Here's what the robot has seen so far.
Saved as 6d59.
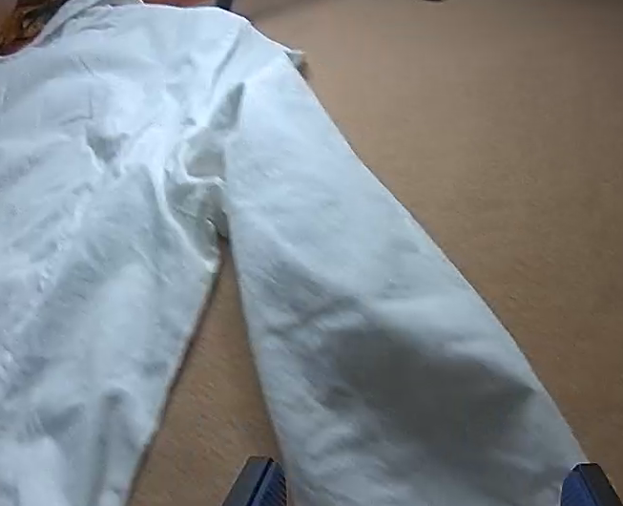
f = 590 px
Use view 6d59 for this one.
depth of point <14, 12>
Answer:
The distance from the camera to point <14, 12> comes out to 57.1 cm.
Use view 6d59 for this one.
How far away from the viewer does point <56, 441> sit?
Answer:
From the lens, point <56, 441> is about 24.3 cm away.
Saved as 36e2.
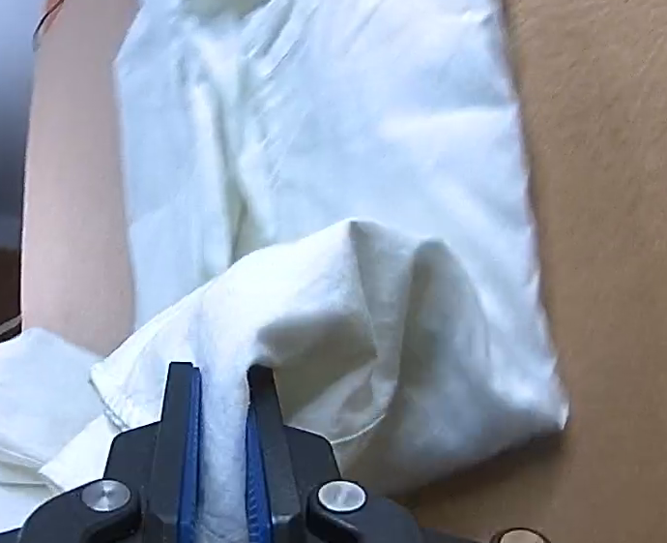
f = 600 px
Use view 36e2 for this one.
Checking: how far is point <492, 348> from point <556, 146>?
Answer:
Point <556, 146> lies at a distance from point <492, 348> of about 5.9 cm.
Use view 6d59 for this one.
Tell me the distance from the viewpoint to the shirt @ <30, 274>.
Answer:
The distance from the camera to the shirt @ <30, 274> comes out to 31.9 cm.
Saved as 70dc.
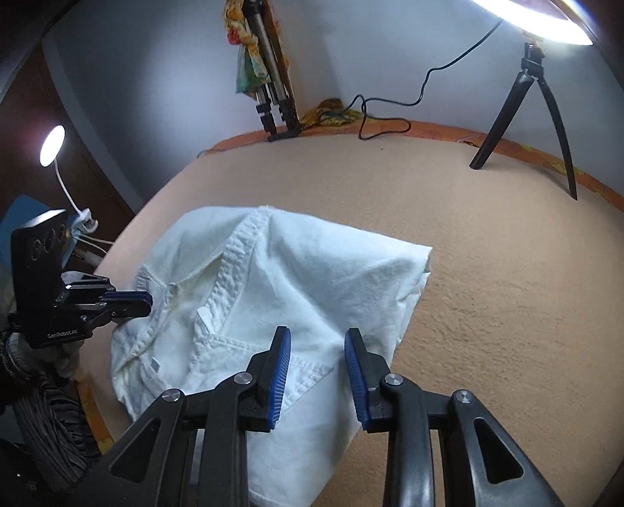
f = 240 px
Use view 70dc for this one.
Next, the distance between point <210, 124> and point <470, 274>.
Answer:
Measured point to point, point <210, 124> and point <470, 274> are 72.3 cm apart.
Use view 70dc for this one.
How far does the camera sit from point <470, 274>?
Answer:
The camera depth at point <470, 274> is 15.7 cm.
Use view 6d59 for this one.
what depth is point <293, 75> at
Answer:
The image puts point <293, 75> at a depth of 30.6 cm.
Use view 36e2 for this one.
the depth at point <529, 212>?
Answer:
The camera sees point <529, 212> at a depth of 16.0 cm.
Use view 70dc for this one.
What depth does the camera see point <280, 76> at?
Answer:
Point <280, 76> sits 33.1 cm from the camera.
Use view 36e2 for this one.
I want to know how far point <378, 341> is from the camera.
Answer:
The camera is separated from point <378, 341> by 13.1 cm.
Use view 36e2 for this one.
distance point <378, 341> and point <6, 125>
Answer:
The vector from point <378, 341> to point <6, 125> has a length of 118.9 cm.
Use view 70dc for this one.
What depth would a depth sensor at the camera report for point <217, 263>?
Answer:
From where the picture was taken, point <217, 263> is about 17.8 cm away.
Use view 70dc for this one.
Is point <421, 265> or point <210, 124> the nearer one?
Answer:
Comparing point <421, 265> and point <210, 124>, the smaller distance from the camera belongs to point <421, 265>.
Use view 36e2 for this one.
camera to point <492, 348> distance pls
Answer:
From the lens, point <492, 348> is about 15.6 cm away.
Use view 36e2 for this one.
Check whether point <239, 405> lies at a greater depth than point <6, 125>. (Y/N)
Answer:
N
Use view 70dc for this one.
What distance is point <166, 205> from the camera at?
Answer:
From where the picture was taken, point <166, 205> is about 39.8 cm away.
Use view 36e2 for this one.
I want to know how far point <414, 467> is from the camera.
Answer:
In camera coordinates, point <414, 467> has a depth of 16.2 cm.
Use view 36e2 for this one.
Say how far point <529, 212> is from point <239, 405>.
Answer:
Measured in 3D, the distance from point <529, 212> to point <239, 405> is 9.7 cm.
